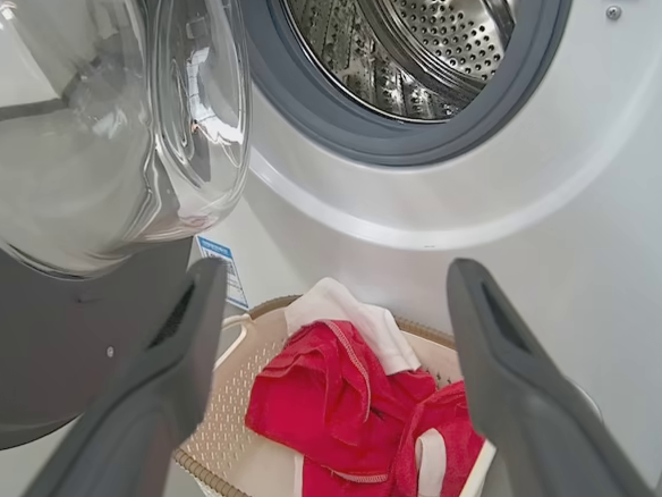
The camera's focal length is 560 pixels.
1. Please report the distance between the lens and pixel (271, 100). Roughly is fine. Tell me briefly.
Close to 0.56 meters.
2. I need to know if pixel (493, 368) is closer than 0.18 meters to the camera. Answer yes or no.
yes
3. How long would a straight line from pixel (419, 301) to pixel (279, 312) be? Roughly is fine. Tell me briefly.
Looks like 0.16 meters.
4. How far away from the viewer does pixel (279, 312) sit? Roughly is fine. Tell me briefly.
About 0.62 meters from the camera.
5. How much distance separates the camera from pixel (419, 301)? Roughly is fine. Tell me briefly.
0.55 meters from the camera.
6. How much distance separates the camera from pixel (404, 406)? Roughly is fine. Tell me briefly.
Maybe 0.54 meters.
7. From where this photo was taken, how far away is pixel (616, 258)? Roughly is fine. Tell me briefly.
About 0.41 meters.
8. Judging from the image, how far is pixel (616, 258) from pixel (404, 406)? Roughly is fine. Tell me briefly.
It comes to 0.24 meters.
